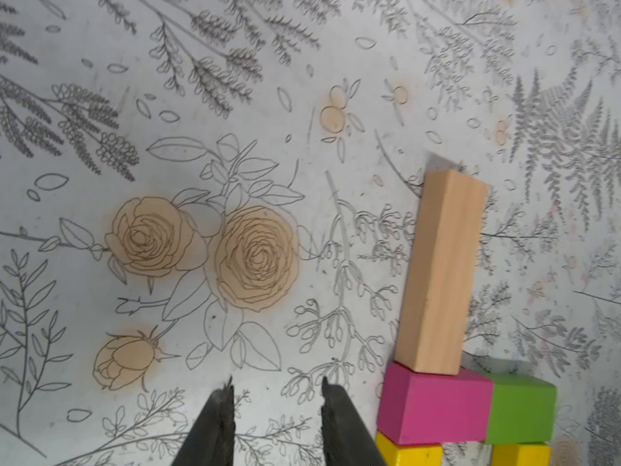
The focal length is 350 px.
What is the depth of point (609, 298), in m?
0.256
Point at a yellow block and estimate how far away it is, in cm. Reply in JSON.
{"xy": [520, 462], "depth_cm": 18.8}
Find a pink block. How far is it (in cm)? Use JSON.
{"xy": [434, 407], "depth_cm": 15.8}
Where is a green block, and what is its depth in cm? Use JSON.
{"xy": [523, 399], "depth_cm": 18.9}
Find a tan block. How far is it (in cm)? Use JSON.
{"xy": [454, 195], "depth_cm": 16.3}
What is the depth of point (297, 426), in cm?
14.5
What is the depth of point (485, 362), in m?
0.197
